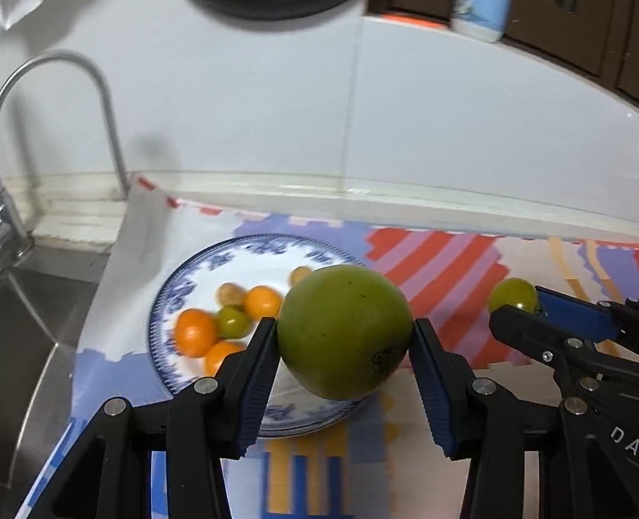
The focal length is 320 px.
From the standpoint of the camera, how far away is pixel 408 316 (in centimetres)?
11.1

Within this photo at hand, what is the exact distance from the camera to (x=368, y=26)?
0.813 feet

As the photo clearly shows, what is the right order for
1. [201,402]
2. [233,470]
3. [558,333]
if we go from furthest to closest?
1. [233,470]
2. [558,333]
3. [201,402]

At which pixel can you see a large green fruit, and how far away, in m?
(343,333), 0.096 m

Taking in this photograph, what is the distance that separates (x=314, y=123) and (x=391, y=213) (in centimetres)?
14.1

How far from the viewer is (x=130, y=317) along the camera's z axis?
28.1 centimetres

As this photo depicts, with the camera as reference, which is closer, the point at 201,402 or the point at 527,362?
the point at 201,402

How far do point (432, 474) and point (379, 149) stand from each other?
0.320 meters

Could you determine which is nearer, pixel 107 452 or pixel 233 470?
pixel 107 452

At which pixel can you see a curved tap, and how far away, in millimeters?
(106, 102), 213 millimeters

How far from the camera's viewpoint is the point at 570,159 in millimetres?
319

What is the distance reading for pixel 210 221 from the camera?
357mm

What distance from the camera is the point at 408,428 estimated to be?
0.215m

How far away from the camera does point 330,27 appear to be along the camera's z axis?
0.822 ft

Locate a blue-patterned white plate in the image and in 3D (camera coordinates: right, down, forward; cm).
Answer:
(174, 290), at (-14.0, 3.1, 28.9)

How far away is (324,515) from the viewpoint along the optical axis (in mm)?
165

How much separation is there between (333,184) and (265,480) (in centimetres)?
31.1

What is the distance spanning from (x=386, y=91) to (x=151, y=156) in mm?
289

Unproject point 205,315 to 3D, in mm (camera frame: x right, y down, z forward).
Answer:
(-91, 45, 244)

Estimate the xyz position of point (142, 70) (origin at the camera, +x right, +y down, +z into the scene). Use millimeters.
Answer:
(-203, -206, 276)
